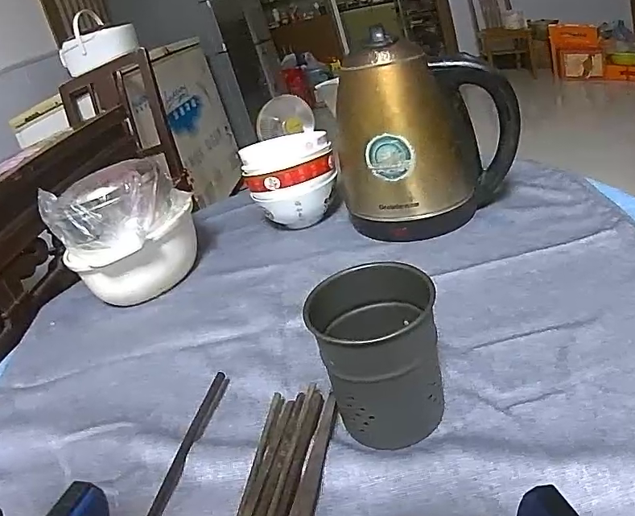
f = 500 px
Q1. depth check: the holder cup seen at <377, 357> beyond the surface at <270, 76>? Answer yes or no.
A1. no

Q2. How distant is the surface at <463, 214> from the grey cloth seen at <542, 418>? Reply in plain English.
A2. My estimate is 11.3 in.

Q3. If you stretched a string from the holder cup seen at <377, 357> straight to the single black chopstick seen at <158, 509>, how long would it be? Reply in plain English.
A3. It's about 7.6 in.

